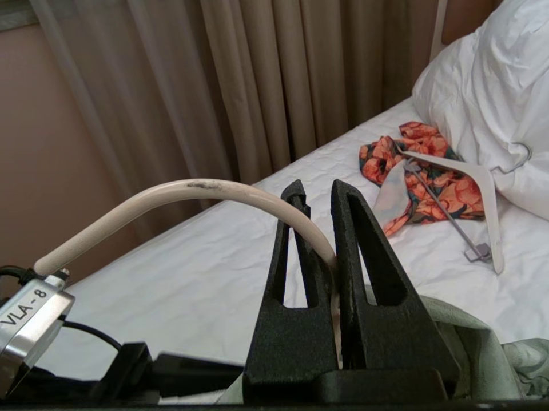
Q: Estimate the extra distance from the camera to point <107, 172> compared with point <168, 262>. No need to be exact. Answer in a sentence.
A: Behind point <168, 262>, at a greater camera distance, sits point <107, 172>, by 75 cm.
Q: What's the distance from my viewpoint to point <10, 99>? No need to be exact. Answer in a sentence.
A: From where the picture was taken, point <10, 99> is about 136 cm away.
Q: Can you measure point <172, 99> to the small orange floral garment at pixel <430, 172>? No need to be exact. Answer in a sentence.
A: The real-world distance between point <172, 99> and the small orange floral garment at pixel <430, 172> is approximately 116 cm.
Q: Give me the depth of point <18, 344>. No need to be exact. Answer in a sentence.
A: The range from the camera to point <18, 344> is 17 cm.
Q: Quick one: depth of the small orange floral garment at pixel <430, 172>? No need to be exact. Answer in a sentence.
A: Along the camera's viewing axis, the small orange floral garment at pixel <430, 172> is 97 cm out.
Q: Out of point <14, 370> and point <172, 99>, which one is the farther away? Answer in a sentence.
A: For point <14, 370> versus point <172, 99>, the deeper object is point <172, 99>.
Q: Distance of point <299, 16> from the lens? No need to be exact. Answer in a sentence.
A: The depth at point <299, 16> is 166 cm.
